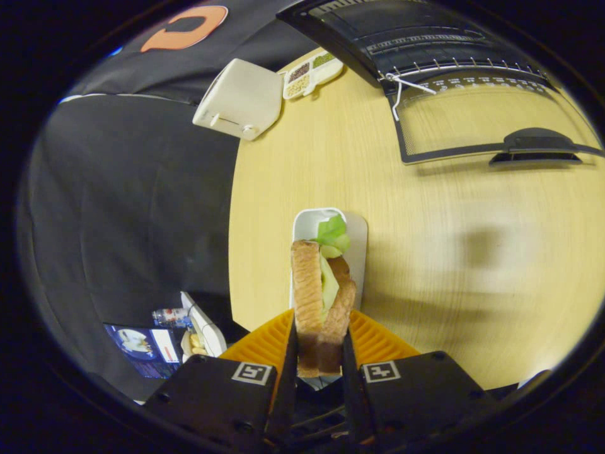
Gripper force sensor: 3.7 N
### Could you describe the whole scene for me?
A gripper with black and orange fingers holds a sandwich of toasted bread and green leaves over a white dish on a pale wooden table. A cream-white toaster and a small divided tray of food sit near the far edge, with a black toaster oven at the upper right, its door open. Dark fabric covers the area to the left, where a can and a white container can be seen.

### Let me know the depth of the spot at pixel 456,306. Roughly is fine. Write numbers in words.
Fourteen centimetres

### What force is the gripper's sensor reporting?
The gripper's sensor is reporting a force of 3.7 N.

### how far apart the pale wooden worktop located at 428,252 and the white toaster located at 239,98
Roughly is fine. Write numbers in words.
Forty-one centimetres

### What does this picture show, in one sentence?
It shows a fisheye view of a gripper handling a sandwich at a light wooden table with kitchen appliances on it.

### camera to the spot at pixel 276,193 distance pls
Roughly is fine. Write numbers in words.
Thirty-four centimetres

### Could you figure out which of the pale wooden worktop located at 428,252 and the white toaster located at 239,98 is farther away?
The white toaster

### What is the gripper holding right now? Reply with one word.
Sandwich

